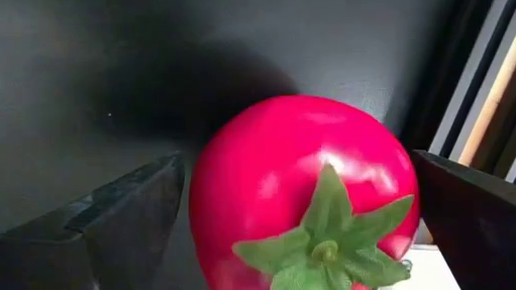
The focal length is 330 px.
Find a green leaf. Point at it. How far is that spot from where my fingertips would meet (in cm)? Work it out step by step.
Where the fingertips would meet: at (302, 164), depth ~ 10.9 cm
Green leaf: at (275, 253), depth ~ 7.4 cm
Forward = object depth - fingertip depth = 7.4 - 10.9 = -3.5 cm
Right of the fingertips ~ -1.0 cm
Down from the fingertips ~ 1.4 cm
Total distance = sqrt(forward**2 + right**2 + down**2) = sqrt((-3.5)**2 + (-1.0)**2 + 1.4**2) = 3.9 cm
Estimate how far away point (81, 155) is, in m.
0.118
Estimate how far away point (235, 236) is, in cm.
8.1
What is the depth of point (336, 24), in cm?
13.0
